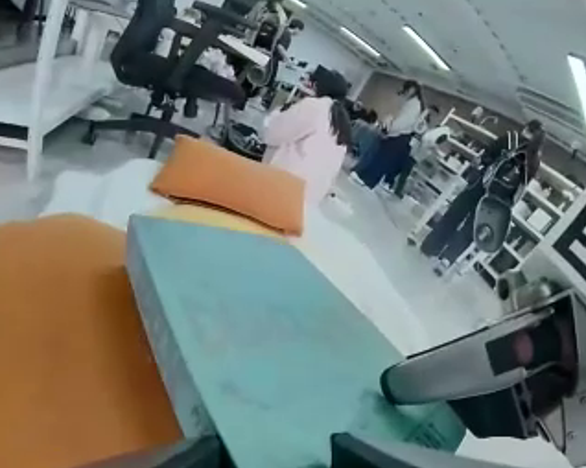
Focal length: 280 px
The distance from the camera to point (308, 210) is 0.896 m.
The distance from the camera to point (461, 144) is 4.909 m.
The distance from the camera to point (69, 199) is 0.419 m.
The distance from the camera to point (380, 216) is 2.954 m.
The distance from the camera to point (105, 192) is 0.512 m.
